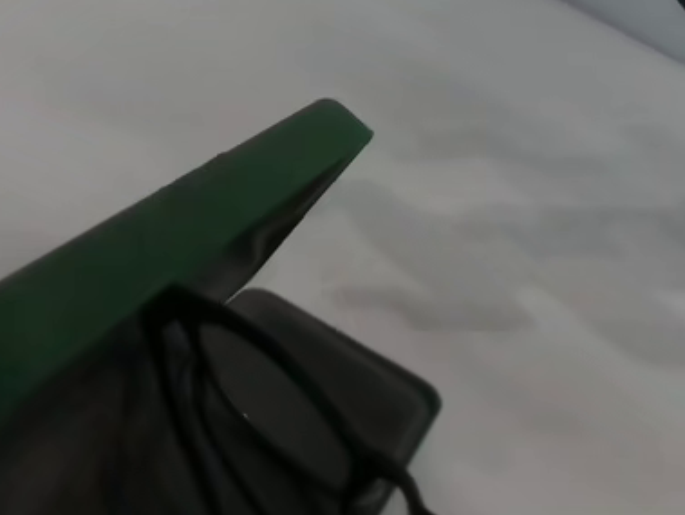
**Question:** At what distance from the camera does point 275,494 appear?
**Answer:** 10.7 inches

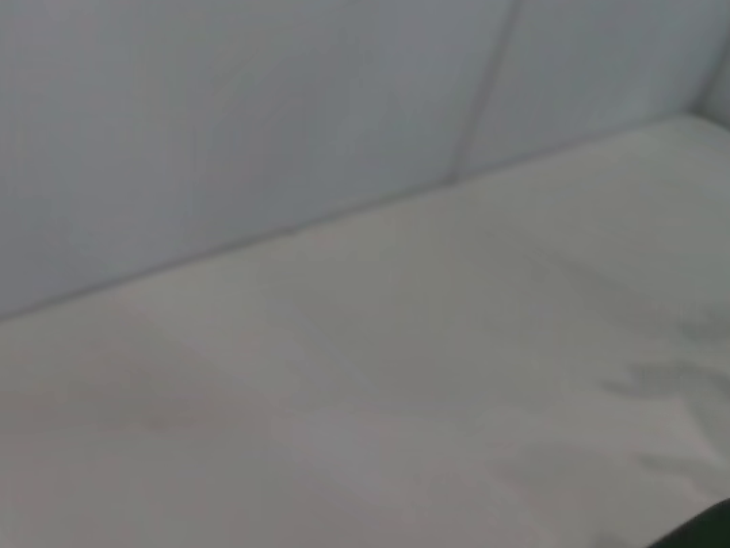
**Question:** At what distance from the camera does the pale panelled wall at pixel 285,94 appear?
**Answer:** 14.4 inches

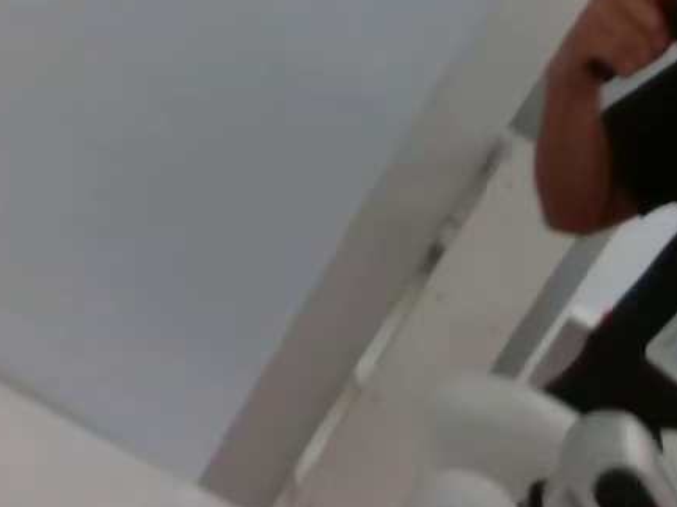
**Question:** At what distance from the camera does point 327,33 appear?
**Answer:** 25.3 inches

